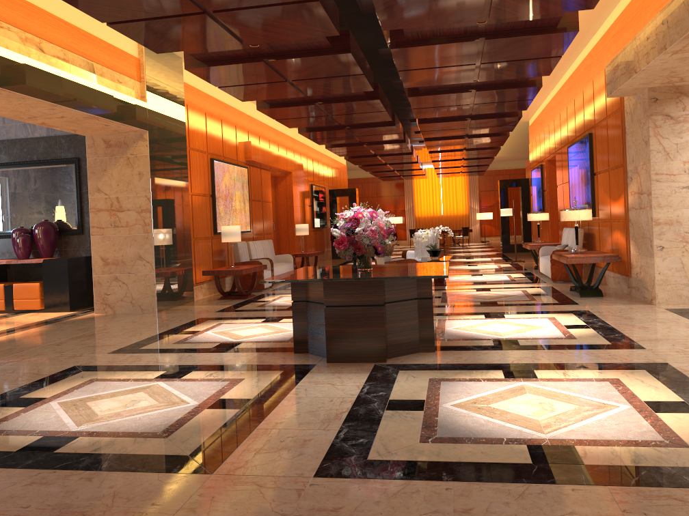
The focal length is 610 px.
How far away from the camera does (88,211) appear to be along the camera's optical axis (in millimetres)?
10420

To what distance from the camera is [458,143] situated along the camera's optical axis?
53.9ft

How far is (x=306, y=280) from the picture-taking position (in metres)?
5.12

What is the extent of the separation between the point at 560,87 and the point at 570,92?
1.20 metres

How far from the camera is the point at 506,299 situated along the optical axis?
879 cm

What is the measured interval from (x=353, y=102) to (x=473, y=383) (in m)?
6.89

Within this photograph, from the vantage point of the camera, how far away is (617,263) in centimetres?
915

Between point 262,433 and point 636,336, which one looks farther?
point 636,336

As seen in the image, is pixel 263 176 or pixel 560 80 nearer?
pixel 560 80

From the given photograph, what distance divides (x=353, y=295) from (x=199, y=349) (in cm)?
190

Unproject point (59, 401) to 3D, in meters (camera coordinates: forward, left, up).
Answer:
(4.45, 2.07, -1.04)

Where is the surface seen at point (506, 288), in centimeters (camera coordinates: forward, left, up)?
(1024, -273, -51)

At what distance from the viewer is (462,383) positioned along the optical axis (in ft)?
14.6

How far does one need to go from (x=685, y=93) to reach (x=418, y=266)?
4.32 m

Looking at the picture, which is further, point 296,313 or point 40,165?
point 40,165

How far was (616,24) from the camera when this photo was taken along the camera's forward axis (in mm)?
8619

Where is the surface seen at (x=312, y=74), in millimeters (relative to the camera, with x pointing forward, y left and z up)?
(8196, 435, 2522)

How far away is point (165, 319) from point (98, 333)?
107 cm

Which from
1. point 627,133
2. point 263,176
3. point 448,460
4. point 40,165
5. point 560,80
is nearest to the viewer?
point 448,460

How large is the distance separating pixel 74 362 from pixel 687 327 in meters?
6.01

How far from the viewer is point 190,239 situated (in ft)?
34.0

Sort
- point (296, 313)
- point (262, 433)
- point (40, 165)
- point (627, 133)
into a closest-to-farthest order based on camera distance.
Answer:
point (262, 433) < point (296, 313) < point (627, 133) < point (40, 165)

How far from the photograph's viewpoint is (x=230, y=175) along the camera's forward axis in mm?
12299
